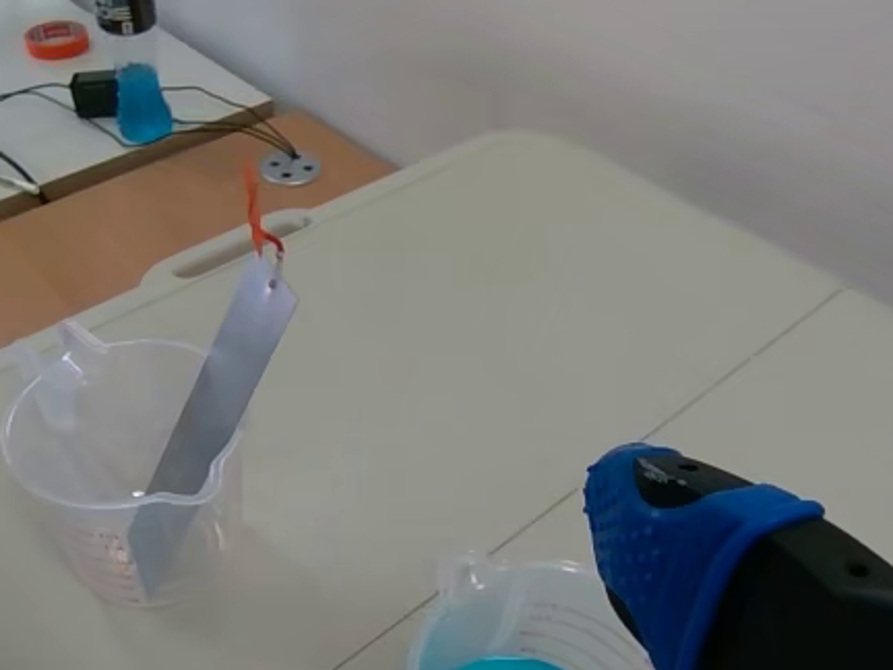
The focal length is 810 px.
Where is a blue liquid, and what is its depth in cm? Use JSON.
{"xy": [143, 112], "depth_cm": 99.2}
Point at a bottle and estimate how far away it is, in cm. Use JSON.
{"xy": [125, 25], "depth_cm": 90.4}
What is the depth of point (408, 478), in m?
0.40
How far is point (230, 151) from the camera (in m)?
1.01
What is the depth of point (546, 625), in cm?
27.9
